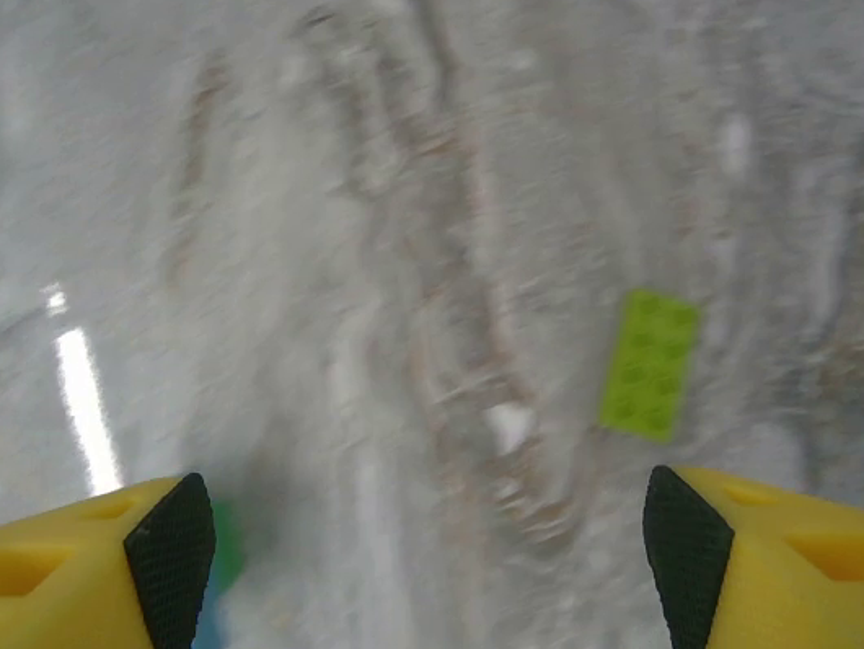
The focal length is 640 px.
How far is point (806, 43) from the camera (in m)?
0.332
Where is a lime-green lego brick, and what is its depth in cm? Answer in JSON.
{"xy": [643, 397], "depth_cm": 28.2}
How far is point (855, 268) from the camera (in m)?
0.307
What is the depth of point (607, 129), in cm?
31.7
